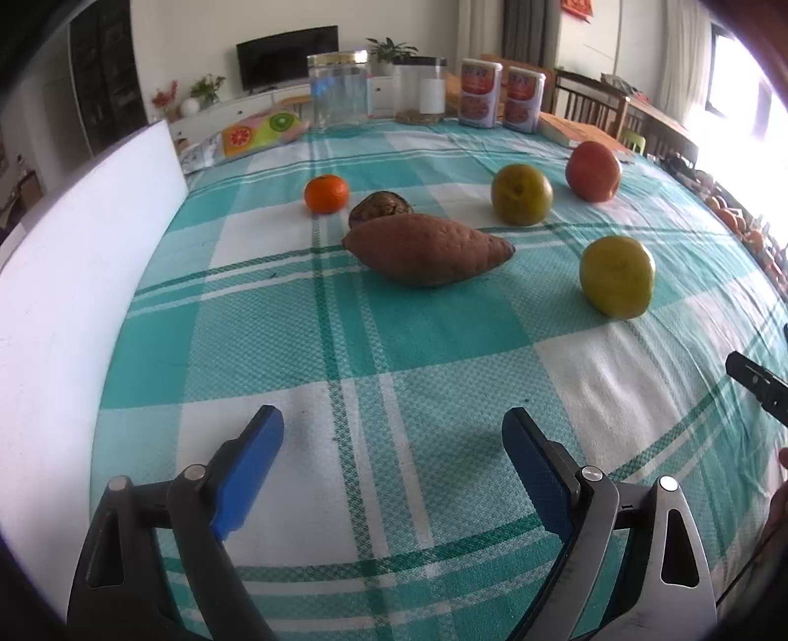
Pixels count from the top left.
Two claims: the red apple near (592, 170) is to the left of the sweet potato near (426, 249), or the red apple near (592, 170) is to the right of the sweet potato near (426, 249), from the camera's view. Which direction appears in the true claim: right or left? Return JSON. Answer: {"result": "right"}
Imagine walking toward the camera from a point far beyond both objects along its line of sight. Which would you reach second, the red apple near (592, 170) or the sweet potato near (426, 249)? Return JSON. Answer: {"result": "the sweet potato"}
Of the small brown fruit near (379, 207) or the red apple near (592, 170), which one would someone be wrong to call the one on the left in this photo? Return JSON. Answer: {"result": "the red apple"}
